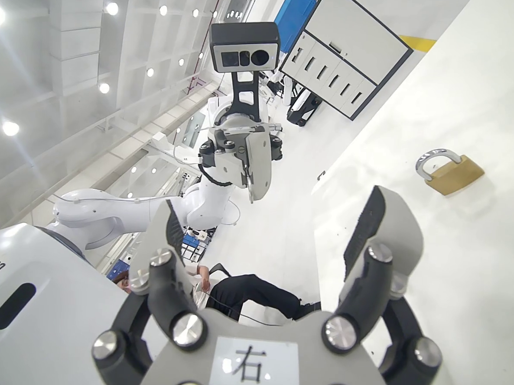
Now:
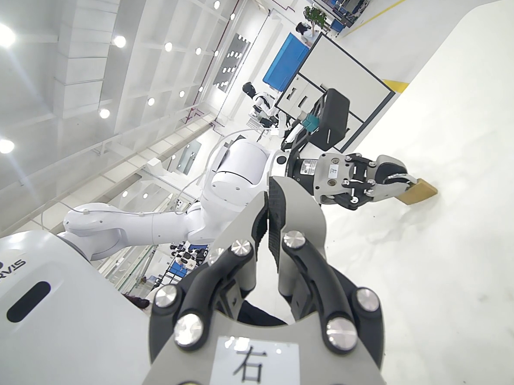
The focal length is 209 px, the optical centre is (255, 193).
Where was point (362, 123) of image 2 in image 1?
[375, 86]
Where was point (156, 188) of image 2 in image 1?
[164, 163]
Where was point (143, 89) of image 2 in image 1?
[141, 60]
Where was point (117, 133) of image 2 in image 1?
[119, 108]
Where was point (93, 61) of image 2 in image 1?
[87, 33]
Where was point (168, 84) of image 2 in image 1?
[167, 52]
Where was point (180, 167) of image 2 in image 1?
[185, 140]
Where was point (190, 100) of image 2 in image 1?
[190, 68]
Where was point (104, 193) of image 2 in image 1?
[113, 170]
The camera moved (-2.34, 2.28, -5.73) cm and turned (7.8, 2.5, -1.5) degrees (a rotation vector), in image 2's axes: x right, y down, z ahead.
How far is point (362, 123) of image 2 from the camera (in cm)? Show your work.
In image 1: (375, 86)
Lens distortion: small
Without the rotation = (375, 86) rotated by (-7.8, -2.5, 1.5) degrees = (359, 124)
Disparity in x = 359 - 362 = -3 px, too small to triangulate
Estimated depth ~ 197.9 cm
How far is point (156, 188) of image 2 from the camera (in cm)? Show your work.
In image 1: (164, 163)
Lens distortion: small
Without the rotation = (164, 163) rotated by (-7.8, -2.5, 1.5) degrees = (154, 189)
Disparity in x = 154 - 156 = -2 px, too small to triangulate
Estimated depth ~ 503.4 cm
